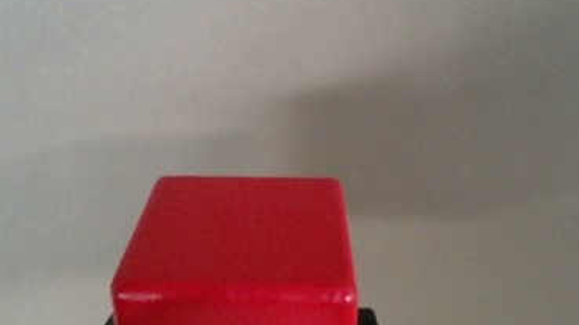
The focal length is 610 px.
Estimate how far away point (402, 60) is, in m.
0.210
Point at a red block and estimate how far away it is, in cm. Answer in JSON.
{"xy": [236, 280], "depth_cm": 12.0}
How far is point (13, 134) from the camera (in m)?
0.236
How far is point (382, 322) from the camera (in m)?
0.257
